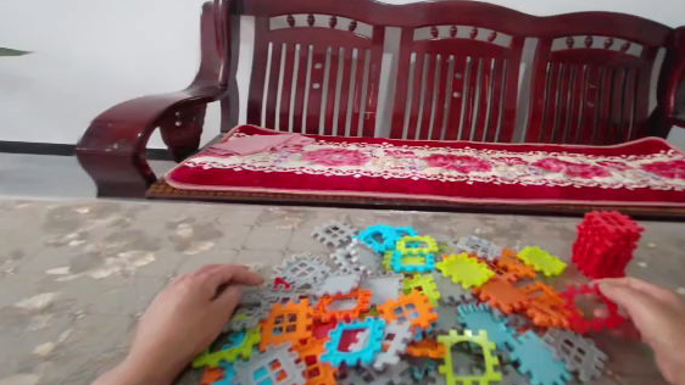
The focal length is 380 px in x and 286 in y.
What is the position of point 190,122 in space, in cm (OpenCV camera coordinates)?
(-43.2, -27.5, 115.1)

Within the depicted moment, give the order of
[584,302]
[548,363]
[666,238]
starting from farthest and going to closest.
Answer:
[666,238]
[584,302]
[548,363]

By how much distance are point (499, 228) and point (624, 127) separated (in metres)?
1.123

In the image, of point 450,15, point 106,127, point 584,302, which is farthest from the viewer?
point 450,15

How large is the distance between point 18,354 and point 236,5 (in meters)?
1.196

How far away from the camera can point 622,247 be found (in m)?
0.466

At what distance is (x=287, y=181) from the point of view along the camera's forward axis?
3.110ft

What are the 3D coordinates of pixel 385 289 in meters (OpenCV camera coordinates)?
(0.051, 0.133, 0.470)

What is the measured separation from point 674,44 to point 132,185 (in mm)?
1791

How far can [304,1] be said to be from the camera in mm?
1138

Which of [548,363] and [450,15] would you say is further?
[450,15]

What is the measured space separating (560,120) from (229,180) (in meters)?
1.140

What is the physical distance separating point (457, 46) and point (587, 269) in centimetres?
104.0

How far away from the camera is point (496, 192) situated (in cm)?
92.5

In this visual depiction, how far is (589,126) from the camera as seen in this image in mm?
1292

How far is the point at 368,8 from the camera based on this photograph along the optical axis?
1.136 m

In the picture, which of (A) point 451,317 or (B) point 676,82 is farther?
(B) point 676,82

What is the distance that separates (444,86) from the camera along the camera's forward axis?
1.237 m

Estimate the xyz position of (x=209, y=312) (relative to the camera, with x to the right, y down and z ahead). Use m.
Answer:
(-0.114, 0.134, 0.419)

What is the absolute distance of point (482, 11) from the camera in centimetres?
110.6

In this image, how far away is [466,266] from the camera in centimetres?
48.5

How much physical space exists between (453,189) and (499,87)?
2.092ft
